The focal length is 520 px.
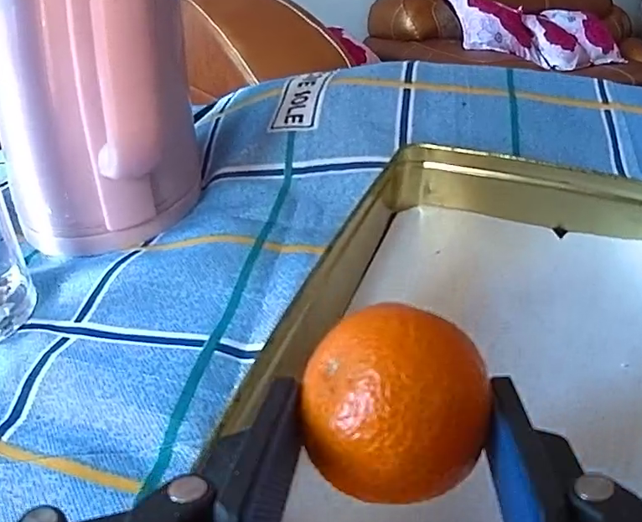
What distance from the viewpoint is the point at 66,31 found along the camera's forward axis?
22.5 centimetres

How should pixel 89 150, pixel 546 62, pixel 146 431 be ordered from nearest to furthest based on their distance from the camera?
pixel 146 431
pixel 89 150
pixel 546 62

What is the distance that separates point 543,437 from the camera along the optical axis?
0.286 feet

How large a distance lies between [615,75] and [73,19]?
9.168 feet

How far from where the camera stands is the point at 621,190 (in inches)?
9.67

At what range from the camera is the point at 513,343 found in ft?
0.682

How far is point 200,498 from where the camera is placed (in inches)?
3.00

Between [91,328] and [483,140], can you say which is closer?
[91,328]

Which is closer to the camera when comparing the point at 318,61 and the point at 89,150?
the point at 89,150

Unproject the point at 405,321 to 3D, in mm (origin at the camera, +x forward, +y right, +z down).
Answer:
(109, 18, 13)

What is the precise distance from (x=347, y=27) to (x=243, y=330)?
102.41 inches

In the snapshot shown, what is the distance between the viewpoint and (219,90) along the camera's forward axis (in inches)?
48.83

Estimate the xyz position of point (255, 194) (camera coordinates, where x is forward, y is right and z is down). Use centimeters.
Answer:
(33.2, -4.3, -4.3)

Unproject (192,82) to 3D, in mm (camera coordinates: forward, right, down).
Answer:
(1390, -382, -510)

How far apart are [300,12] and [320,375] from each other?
1.310 metres

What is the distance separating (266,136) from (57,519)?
31.8cm

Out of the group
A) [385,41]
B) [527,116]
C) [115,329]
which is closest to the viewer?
[115,329]

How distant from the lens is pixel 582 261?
0.249 m

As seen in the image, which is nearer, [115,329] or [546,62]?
[115,329]

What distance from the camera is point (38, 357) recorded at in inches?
8.57

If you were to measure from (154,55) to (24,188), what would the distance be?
0.443 feet

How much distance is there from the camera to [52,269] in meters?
0.287

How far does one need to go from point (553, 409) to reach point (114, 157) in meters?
0.223
